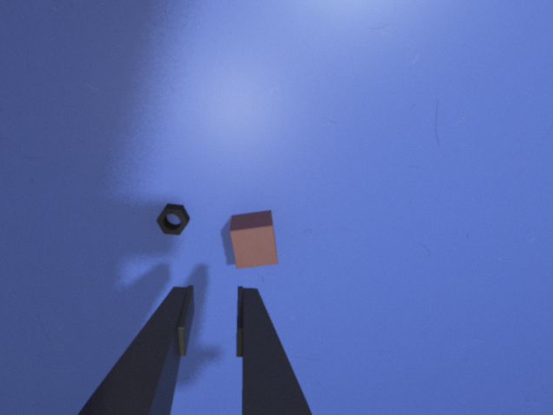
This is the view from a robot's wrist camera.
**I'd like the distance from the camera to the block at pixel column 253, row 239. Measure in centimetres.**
Estimated at 23.4 centimetres.

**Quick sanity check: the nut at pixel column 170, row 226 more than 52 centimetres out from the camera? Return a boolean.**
False

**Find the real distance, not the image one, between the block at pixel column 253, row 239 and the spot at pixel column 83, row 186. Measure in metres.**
Roughly 0.126 metres in a straight line.

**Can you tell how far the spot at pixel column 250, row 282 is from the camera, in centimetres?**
It's roughly 27.8 centimetres from the lens.

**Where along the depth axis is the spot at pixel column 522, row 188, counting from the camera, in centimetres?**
26.3 centimetres or so.

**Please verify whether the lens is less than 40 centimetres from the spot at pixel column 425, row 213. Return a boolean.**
True

